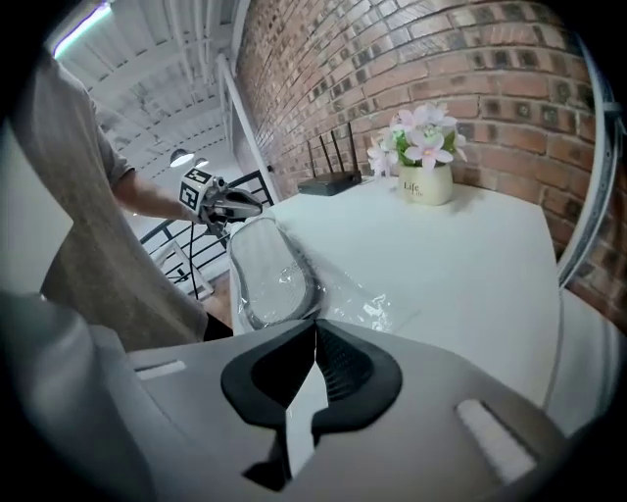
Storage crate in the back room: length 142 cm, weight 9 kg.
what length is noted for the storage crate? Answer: The storage crate's length is noted as 142 cm.
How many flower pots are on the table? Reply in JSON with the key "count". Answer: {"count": 1}
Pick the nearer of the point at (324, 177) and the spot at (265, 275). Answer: The spot at (265, 275)
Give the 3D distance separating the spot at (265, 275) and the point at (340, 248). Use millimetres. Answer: 132 mm
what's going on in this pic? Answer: A person with a hand-held gripper stands at a white table by a brick wall, reaching toward a grey-rimmed item in clear plastic, with a router and a pot of flowers further back.
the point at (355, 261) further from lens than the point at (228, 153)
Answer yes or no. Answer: No
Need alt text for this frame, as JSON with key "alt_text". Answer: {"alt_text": "Fisheye wrist view of a white table against a brick wall, with a plastic-wrapped item, a black router and a pot of pink and white flowers, and a person holding a gripper at left"}
